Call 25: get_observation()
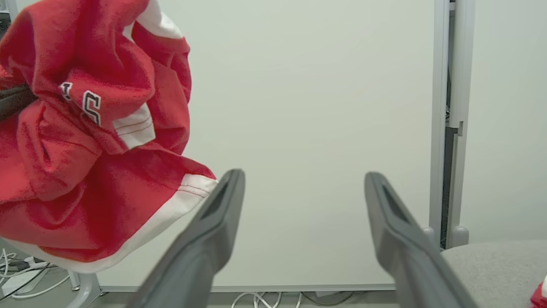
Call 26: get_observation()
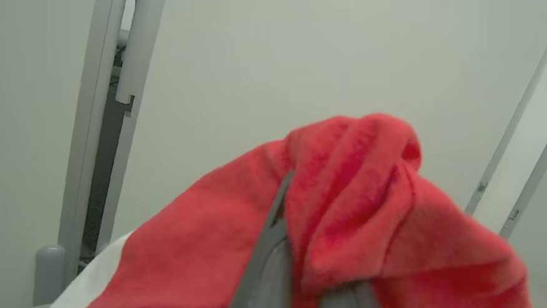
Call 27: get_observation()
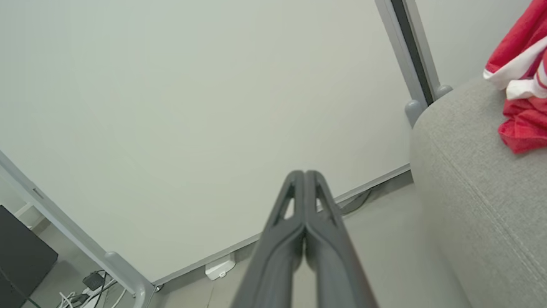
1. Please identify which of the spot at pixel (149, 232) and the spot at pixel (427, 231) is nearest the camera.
the spot at pixel (427, 231)
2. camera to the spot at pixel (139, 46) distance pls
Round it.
70 cm
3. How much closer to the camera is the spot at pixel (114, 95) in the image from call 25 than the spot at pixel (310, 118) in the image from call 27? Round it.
58 cm
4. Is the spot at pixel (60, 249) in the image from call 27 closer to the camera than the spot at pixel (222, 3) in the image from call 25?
no
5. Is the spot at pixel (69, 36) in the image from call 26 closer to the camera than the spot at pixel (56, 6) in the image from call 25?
no
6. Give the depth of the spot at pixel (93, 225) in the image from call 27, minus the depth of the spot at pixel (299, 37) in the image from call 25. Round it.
25 cm
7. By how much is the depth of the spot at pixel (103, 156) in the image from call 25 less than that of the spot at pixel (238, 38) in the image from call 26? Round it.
29 cm
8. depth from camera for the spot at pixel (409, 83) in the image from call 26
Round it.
69 cm
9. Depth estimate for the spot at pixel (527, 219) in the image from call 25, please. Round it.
67 cm
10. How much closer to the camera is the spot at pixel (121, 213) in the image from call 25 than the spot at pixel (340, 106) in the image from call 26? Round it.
42 cm
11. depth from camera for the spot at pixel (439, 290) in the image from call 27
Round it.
56 cm
